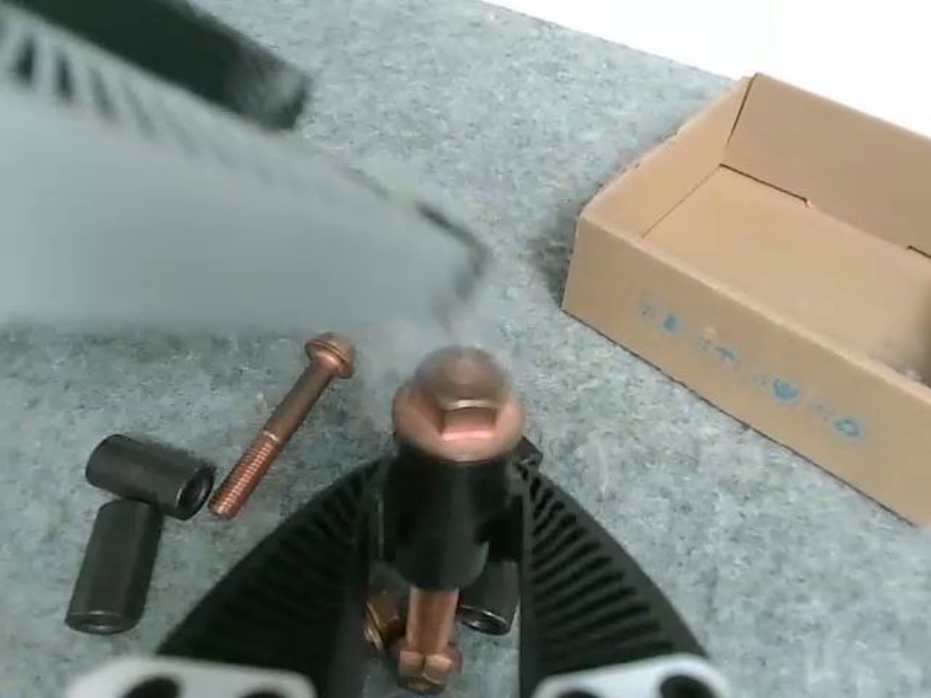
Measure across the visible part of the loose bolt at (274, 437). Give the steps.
True size ≈ 7.6 cm
Endpoints: (222, 517), (343, 336)
Apparent size = √((343 − 222)² + (517 − 336)²) = 218 px
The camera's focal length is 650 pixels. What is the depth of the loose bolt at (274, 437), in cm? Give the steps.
Depth = focal length × true size ÷ apparent size = 650 × 7.6 ÷ 218 = 22.7 cm
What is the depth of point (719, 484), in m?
0.23
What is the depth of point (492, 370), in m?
0.10
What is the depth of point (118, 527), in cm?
19.5
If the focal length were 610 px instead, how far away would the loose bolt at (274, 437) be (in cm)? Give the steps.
Depth = focal length × true size ÷ apparent size = 610 × 7.6 ÷ 218 = 21.3 cm
